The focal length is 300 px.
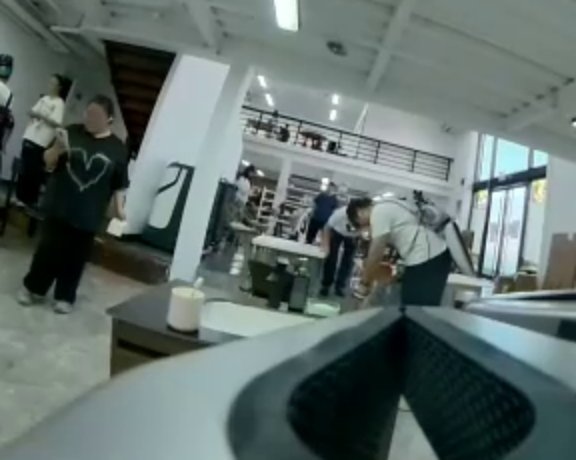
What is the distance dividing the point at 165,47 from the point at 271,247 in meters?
2.623

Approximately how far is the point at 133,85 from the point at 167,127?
1.248m

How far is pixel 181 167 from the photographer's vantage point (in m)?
3.647

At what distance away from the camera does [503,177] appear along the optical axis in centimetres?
401.1

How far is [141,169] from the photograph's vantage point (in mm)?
3514

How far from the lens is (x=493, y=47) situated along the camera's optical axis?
5.850 ft

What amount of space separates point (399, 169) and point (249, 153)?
2.238 m

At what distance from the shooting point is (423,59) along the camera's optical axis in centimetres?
232.2

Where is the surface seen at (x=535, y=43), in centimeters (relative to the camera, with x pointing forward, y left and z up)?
(151.4, -187.2, 146.1)

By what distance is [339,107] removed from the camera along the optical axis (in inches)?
160.42

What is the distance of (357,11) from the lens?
200.2 cm

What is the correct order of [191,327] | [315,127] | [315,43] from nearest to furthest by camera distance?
[191,327], [315,43], [315,127]

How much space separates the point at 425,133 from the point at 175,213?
11.558 ft

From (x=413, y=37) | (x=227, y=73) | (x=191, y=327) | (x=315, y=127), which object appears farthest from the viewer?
(x=315, y=127)

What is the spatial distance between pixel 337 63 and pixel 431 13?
138.2 centimetres

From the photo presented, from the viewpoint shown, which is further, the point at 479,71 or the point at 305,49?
the point at 305,49

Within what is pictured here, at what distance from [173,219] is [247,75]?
1812mm

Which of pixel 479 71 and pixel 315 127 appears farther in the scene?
pixel 315 127

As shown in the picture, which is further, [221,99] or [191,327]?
[221,99]

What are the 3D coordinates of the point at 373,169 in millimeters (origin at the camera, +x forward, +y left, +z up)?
(4154, -1190, 864)

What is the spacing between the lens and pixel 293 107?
4193 millimetres

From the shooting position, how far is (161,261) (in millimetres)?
3323

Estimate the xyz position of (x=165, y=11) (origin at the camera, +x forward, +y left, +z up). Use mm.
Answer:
(2837, 1503, 2225)
